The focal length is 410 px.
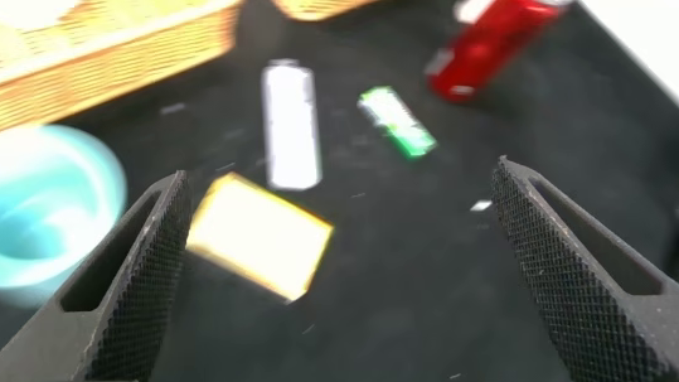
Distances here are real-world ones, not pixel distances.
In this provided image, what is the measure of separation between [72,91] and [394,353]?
0.320 m

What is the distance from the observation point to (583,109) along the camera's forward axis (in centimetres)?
58.4

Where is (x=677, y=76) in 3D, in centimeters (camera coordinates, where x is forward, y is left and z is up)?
(69.2, -53.9, 18.4)

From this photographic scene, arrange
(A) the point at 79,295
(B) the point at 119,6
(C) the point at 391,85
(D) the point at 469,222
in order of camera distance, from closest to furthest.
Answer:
(A) the point at 79,295 → (B) the point at 119,6 → (D) the point at 469,222 → (C) the point at 391,85

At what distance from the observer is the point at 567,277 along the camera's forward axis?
9.1cm

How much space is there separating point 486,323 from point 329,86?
0.274 meters

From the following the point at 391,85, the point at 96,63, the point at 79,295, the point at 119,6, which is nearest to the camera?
the point at 79,295

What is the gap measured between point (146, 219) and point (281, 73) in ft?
1.063

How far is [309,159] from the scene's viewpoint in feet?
1.203

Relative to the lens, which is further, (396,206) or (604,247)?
(396,206)

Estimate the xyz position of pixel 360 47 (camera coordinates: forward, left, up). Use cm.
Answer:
(46.4, -2.3, 16.2)

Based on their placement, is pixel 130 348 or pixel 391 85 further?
pixel 391 85

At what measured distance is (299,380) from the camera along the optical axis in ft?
0.966

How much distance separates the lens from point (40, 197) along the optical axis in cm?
24.0

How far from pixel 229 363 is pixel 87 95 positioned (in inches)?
8.95

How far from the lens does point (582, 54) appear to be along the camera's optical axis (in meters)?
0.641

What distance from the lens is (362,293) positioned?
34.3cm

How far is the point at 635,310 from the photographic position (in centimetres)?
7.6

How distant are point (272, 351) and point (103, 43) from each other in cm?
24.8

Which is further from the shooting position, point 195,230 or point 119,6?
point 119,6

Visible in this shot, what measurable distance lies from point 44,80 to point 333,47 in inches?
11.06

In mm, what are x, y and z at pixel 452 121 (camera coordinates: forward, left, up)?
(474, -128, 79)

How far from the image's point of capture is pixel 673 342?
71mm
